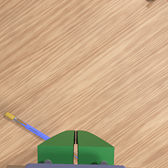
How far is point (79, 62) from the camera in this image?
0.195m

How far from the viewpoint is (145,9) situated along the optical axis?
0.651 ft

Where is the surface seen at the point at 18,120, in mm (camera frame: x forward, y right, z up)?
(186, -96, -53)

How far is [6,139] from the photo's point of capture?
0.630ft

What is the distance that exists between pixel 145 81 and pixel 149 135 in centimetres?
8.2

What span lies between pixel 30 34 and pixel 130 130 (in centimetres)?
20.6

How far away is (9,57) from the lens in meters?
0.186

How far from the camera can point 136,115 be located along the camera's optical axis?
0.677 feet

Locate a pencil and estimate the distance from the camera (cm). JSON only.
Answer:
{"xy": [30, 128], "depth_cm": 18.8}

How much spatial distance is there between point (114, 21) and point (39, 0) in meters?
0.112

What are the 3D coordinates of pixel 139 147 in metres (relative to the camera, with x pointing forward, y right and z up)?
(0.210, 0.084, -0.098)

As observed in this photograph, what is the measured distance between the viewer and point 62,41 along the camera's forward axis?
0.627 ft

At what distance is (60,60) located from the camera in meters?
0.192

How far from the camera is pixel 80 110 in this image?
199mm
